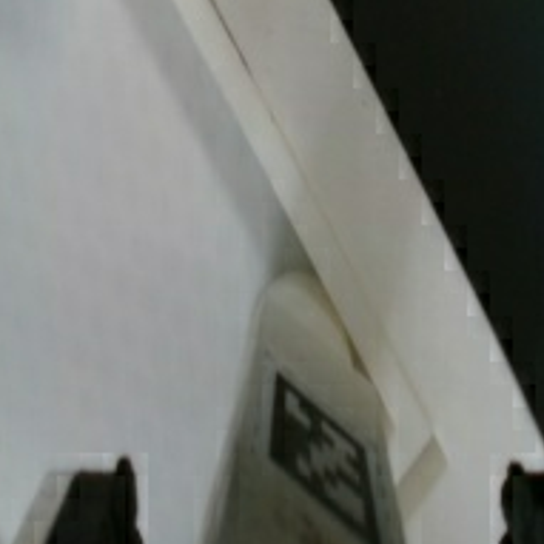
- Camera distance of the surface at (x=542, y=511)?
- 7.2 cm
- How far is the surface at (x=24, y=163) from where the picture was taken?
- 14.7 cm
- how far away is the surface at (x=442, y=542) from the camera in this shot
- 12.0 cm
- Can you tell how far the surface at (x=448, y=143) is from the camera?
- 13.4 cm
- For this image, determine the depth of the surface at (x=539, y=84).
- 12.9 cm
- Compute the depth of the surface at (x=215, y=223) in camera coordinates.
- 14.3 cm
